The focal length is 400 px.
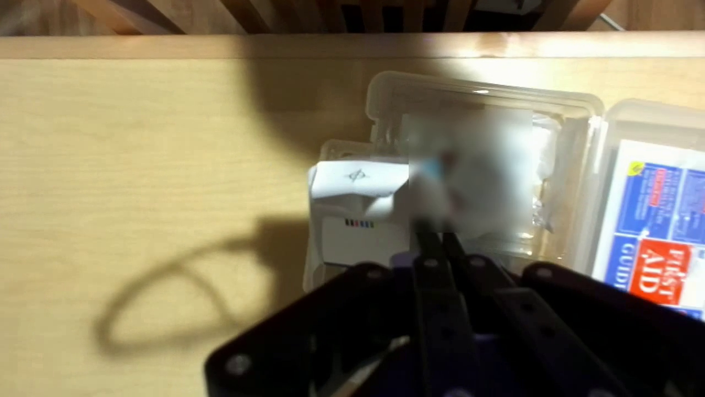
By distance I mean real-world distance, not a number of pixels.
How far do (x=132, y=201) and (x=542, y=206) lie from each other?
383 millimetres

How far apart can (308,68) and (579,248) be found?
0.916 feet

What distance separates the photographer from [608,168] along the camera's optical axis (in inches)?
12.67

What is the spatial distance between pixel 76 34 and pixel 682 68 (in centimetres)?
142.7

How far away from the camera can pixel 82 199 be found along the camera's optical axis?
15.89 inches

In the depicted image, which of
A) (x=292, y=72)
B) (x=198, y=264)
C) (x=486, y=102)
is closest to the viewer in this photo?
(x=486, y=102)

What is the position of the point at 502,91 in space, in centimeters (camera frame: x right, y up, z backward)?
(12.3, 9.1, -33.9)

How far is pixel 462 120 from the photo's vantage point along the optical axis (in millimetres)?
349

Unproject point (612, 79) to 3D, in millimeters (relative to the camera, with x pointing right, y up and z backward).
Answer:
(217, 101, -342)

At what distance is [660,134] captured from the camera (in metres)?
0.32

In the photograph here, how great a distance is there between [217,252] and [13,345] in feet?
0.82

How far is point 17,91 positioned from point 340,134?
326mm

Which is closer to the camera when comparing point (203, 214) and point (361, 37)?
point (361, 37)

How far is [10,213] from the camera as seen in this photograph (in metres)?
0.41

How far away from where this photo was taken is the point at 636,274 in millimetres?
332

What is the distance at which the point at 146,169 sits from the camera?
39.4cm

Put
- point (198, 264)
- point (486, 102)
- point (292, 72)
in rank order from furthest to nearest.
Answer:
point (198, 264)
point (292, 72)
point (486, 102)

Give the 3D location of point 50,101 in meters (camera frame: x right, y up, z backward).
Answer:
(-0.300, 0.096, -0.398)

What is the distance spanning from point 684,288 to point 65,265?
1.885 ft

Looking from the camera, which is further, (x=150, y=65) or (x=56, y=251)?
(x=56, y=251)

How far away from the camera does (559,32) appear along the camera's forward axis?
1.134 feet

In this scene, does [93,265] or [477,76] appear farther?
[93,265]

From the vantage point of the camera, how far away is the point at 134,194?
15.66 inches
